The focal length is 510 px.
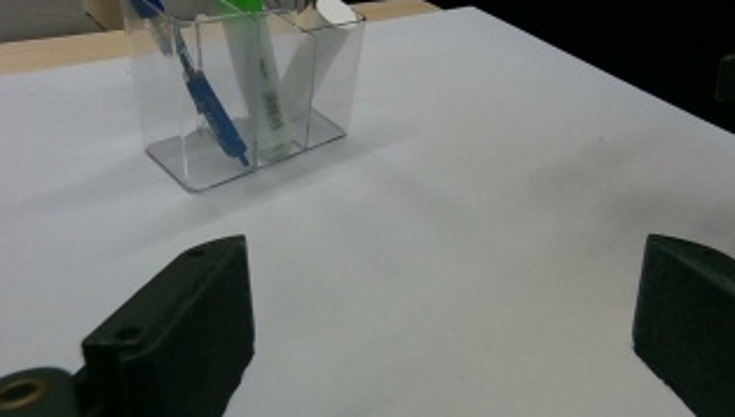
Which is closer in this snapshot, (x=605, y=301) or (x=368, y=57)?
(x=605, y=301)

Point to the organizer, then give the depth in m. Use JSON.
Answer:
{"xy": [249, 71], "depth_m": 0.279}

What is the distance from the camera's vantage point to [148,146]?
1.042ft

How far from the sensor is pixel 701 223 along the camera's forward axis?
36.1 centimetres

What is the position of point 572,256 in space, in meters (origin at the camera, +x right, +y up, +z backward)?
(0.128, -0.030, -0.308)

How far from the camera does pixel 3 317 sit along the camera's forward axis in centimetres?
22.2

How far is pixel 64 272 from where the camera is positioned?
245mm

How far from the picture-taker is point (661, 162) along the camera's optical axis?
42.4 cm

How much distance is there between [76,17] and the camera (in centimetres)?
198.4

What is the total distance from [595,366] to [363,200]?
0.536ft

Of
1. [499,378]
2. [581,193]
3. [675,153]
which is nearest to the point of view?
[499,378]

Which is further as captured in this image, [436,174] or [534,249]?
[436,174]

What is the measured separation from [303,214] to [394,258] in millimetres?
61

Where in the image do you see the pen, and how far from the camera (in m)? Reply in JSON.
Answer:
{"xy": [183, 57], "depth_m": 0.251}

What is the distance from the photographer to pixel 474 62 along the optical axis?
52.9 centimetres

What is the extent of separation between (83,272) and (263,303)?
0.277 feet

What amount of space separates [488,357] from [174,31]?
0.700 feet

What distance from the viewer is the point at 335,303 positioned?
0.832 feet

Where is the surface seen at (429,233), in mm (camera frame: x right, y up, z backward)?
(38, -15, -307)
